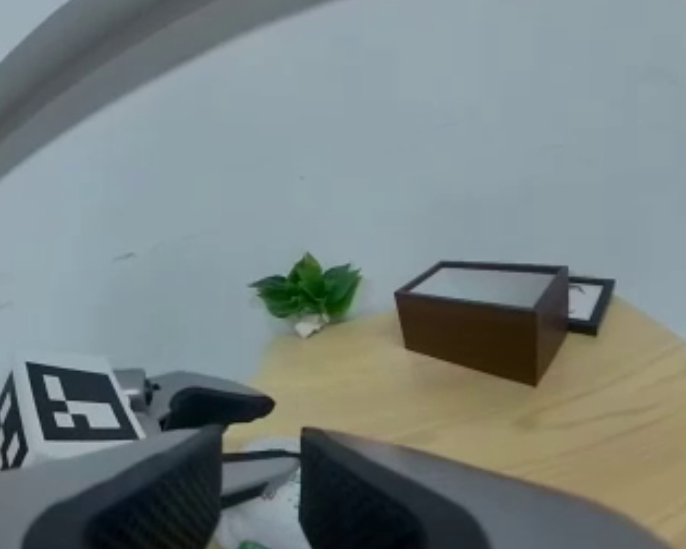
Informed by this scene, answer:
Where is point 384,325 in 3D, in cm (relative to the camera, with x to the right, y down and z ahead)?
(7.7, 9.4, 61.7)

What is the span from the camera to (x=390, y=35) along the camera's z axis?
0.533 meters

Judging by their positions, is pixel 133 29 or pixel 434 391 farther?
pixel 133 29

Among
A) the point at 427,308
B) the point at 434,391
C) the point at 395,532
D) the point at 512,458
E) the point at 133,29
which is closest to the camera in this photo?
the point at 395,532

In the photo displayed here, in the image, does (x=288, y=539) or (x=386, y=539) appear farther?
(x=288, y=539)

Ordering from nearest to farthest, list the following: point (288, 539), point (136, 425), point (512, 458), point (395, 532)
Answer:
point (395, 532), point (136, 425), point (288, 539), point (512, 458)

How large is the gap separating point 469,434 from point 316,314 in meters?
0.373

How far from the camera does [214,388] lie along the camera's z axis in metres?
0.247

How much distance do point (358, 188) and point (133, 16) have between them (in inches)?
23.99

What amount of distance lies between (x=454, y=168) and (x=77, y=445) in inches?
25.64

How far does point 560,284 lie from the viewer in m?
0.409

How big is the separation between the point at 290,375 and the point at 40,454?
1.504 feet

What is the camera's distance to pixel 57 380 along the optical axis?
0.121 metres

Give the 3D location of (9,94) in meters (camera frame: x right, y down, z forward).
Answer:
(-0.795, -0.460, 0.484)

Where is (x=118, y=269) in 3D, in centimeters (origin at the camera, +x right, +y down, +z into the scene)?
(-54.1, -1.2, 67.8)

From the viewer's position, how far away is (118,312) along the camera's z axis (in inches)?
28.10

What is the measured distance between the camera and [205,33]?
524 millimetres

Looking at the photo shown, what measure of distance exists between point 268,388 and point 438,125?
0.546m

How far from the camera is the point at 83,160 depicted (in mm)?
597

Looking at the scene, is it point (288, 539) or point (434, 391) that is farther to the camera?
point (434, 391)

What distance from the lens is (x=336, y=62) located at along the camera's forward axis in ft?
1.797

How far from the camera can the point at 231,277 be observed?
0.675m

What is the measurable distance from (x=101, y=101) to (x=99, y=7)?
21.2 centimetres
